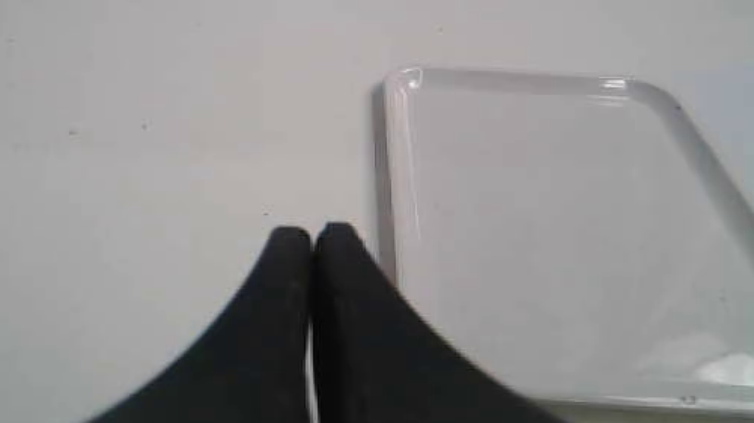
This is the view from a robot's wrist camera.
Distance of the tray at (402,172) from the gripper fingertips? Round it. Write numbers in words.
thirty-one centimetres
